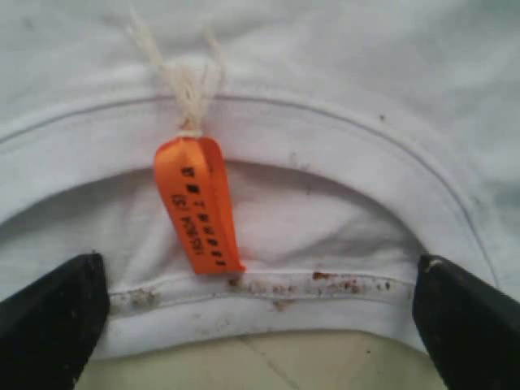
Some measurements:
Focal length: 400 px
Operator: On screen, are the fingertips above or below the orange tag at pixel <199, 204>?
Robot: Below.
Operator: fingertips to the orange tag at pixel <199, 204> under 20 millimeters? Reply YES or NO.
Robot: NO.
